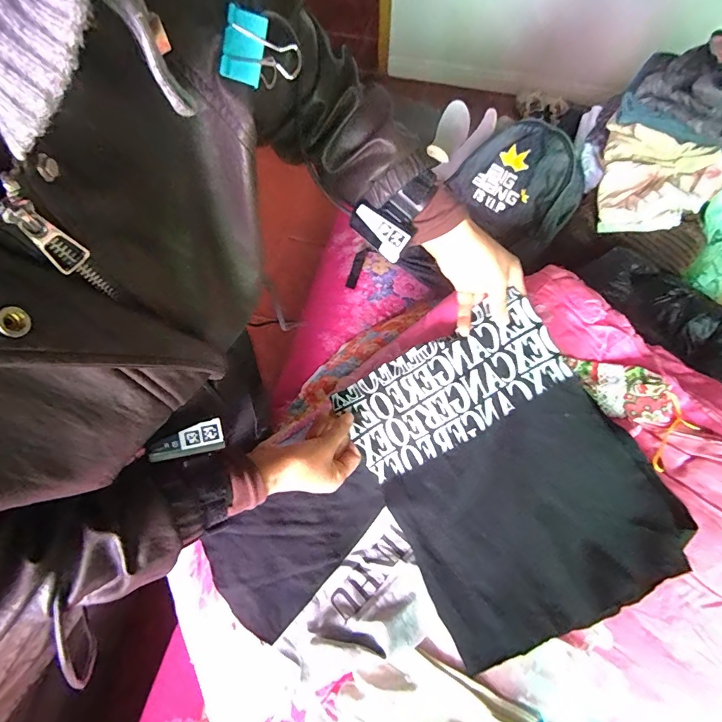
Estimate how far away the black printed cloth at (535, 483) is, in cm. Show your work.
Edges: (431, 339), (590, 627)
Real size ≈ 37.0 cm
Apparent size = √((590 − 431)² + (627 − 339)²) = 329 px
Focal length ≈ 420 px
Distance = focal length × real size / apparent size = 420 × 37.0 / 329 = 47.2 cm
